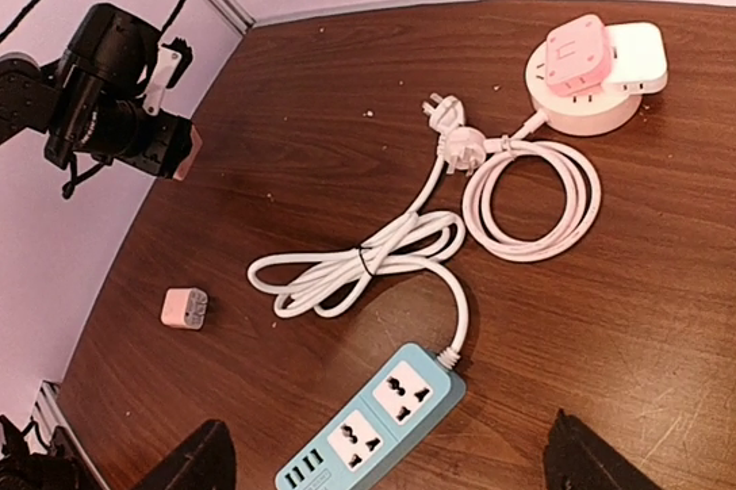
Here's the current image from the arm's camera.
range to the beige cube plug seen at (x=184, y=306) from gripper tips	411 mm.
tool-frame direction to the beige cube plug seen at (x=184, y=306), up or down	Down.
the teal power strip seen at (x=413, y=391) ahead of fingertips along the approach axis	153 mm.
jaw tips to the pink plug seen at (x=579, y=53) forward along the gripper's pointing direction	280 mm.
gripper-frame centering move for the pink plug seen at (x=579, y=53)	Right 151 mm and up 64 mm.
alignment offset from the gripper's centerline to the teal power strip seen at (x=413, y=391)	Right 18 mm and down 145 mm.
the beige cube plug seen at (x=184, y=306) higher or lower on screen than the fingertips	Higher.
